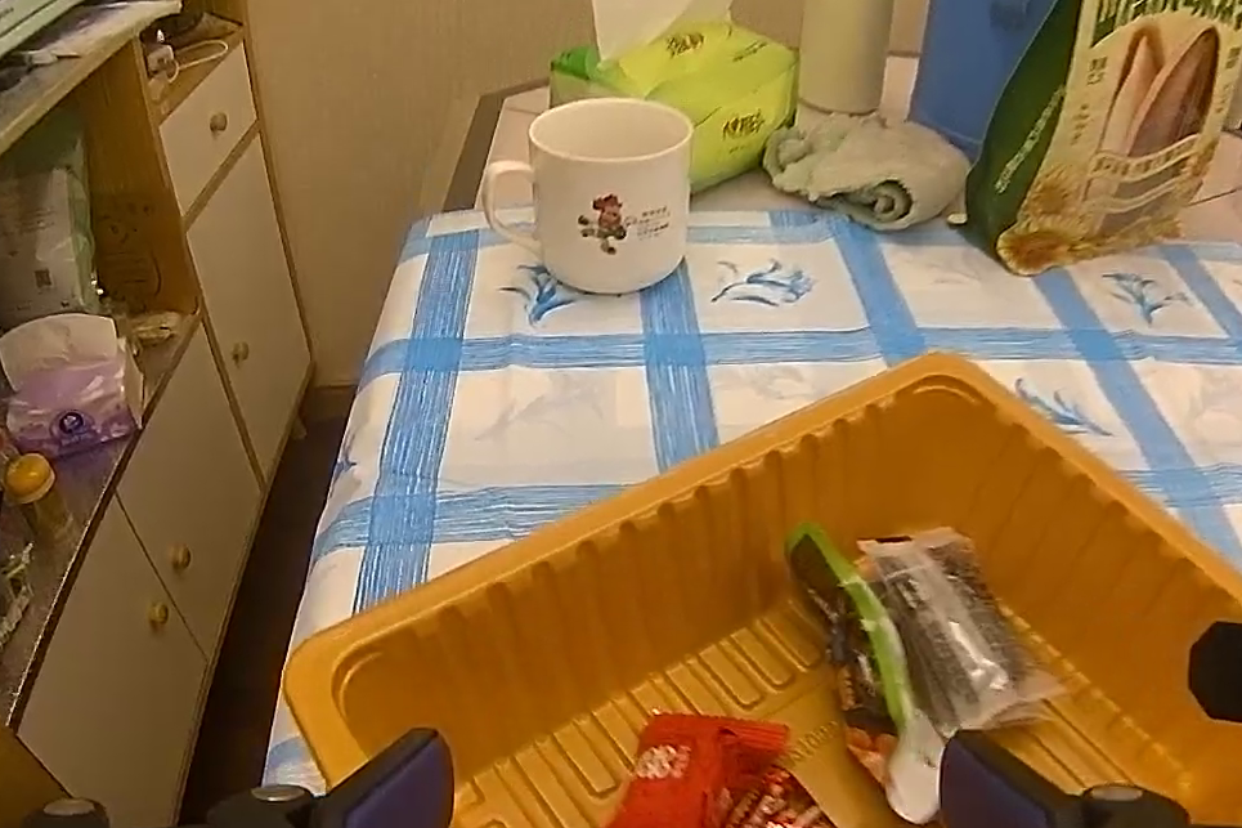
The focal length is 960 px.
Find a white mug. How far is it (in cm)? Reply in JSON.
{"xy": [610, 164], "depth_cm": 43.5}
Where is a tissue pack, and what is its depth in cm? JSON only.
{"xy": [725, 76], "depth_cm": 55.4}
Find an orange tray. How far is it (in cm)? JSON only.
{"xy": [660, 599], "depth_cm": 32.0}
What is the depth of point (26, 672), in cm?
64.9
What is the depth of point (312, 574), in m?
0.362
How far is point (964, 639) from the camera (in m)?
0.323
